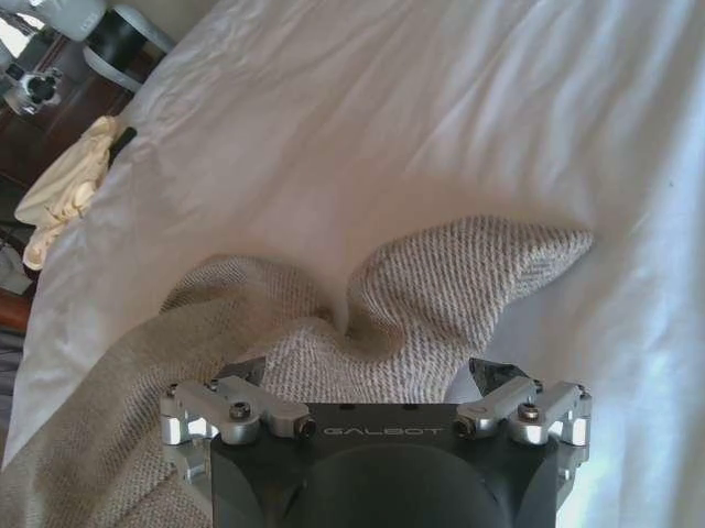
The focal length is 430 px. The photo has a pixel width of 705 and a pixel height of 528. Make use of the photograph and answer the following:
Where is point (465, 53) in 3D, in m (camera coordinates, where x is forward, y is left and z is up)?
(0.435, -0.120, 0.218)

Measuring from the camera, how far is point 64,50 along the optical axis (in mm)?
2525

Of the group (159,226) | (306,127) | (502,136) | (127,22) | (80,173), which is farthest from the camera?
(127,22)

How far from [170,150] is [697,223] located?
92.7cm

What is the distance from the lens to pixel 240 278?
38.5 cm

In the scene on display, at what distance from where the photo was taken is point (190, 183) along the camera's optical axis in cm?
75.4

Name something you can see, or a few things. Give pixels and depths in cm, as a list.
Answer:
- clothes (441, 286): 25.8 cm

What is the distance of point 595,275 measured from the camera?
26.4cm

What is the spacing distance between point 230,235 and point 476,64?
35.9 cm

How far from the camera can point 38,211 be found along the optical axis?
1.25 m

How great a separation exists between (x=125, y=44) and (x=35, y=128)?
60.00 inches

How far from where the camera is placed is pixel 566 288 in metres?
0.27

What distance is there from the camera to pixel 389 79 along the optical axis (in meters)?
0.50

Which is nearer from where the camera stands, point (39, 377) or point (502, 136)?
point (502, 136)

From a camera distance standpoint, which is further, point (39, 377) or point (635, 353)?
point (39, 377)

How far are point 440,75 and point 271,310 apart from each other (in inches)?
11.76

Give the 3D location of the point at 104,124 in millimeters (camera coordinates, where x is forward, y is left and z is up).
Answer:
(1251, 709, 418)

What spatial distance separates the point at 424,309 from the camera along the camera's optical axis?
25.7cm
